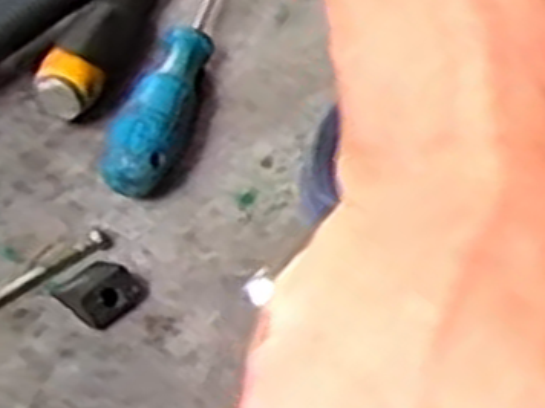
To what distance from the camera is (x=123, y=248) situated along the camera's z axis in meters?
0.472

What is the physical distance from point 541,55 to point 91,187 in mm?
284

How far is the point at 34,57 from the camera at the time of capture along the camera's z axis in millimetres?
554

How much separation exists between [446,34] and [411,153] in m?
0.027

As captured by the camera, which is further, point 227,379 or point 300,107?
point 300,107

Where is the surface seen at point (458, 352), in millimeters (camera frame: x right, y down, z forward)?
(37, 30, 240)

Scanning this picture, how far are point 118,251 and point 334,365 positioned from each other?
231mm

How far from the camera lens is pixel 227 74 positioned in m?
0.546

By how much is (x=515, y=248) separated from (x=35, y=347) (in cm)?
24.4

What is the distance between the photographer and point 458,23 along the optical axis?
0.253m

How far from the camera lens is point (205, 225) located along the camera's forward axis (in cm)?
47.8

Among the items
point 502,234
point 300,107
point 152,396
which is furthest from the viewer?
point 300,107

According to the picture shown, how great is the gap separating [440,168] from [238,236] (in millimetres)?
230

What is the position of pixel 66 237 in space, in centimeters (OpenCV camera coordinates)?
(-8.2, 1.3, 47.9)

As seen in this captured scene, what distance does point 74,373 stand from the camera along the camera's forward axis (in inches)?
16.95

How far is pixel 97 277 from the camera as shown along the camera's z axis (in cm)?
45.2

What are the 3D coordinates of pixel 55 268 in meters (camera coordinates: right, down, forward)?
(-0.084, 0.025, 0.466)

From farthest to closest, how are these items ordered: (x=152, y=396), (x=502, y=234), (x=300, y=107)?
(x=300, y=107) > (x=152, y=396) > (x=502, y=234)

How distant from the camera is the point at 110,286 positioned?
17.45 inches

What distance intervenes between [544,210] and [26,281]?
26.5 cm

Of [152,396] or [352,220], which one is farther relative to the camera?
[152,396]

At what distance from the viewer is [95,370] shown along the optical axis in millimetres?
431
